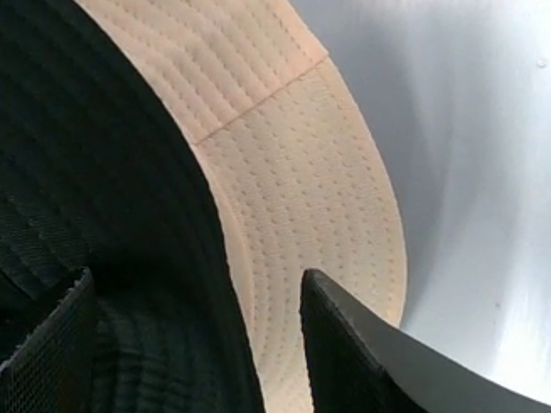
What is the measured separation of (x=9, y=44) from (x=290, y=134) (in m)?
0.09

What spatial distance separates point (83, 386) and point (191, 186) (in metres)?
0.05

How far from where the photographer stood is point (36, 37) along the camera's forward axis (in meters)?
0.14

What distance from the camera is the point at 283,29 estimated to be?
0.20m

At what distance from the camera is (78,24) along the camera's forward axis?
5.47 inches

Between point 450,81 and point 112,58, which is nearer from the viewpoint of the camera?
point 112,58

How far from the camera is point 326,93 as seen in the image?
203mm

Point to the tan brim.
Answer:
(292, 132)

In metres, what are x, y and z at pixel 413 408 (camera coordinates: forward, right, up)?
(0.078, 0.015, -0.023)

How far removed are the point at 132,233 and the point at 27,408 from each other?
2.53 inches

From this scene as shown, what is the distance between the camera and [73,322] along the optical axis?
116 mm

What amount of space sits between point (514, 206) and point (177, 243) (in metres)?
0.14

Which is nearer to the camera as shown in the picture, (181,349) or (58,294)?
(58,294)

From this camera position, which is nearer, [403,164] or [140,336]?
[140,336]

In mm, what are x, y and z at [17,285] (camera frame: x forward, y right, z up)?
(142, -57, -17)

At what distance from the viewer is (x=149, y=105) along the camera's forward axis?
146 millimetres

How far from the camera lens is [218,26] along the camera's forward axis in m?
0.19

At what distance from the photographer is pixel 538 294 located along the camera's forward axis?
23.4 cm
